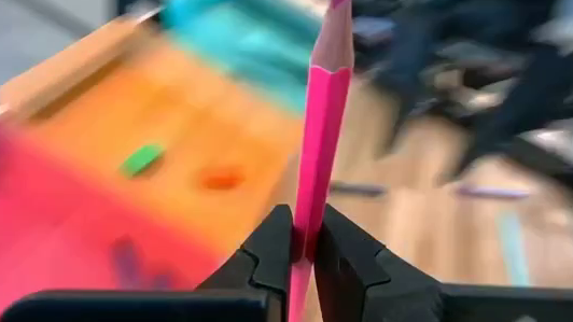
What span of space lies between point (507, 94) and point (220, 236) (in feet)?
0.902

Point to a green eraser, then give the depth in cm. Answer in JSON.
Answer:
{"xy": [142, 161], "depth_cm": 36.7}

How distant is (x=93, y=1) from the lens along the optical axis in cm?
177.0

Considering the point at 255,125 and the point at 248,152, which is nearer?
the point at 248,152

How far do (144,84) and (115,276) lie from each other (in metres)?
0.242

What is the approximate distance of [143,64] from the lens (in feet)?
1.448

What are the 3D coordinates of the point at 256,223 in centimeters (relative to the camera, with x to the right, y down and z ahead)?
(-3.3, 6.9, 38.3)

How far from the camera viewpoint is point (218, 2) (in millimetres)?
593

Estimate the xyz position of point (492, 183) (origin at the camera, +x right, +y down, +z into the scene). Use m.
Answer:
(0.333, 0.037, 0.575)

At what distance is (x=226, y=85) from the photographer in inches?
19.25

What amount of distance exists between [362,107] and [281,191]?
0.235 meters

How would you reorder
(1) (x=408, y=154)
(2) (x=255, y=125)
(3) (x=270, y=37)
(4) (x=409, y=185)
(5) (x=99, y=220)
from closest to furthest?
(5) (x=99, y=220), (2) (x=255, y=125), (4) (x=409, y=185), (1) (x=408, y=154), (3) (x=270, y=37)

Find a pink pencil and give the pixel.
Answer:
(320, 137)

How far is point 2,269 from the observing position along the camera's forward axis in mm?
274

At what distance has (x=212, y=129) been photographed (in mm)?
435

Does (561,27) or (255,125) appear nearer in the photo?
(561,27)

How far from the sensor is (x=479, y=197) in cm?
54.2

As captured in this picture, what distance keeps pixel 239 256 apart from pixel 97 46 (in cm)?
40.7

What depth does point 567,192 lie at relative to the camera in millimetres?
632
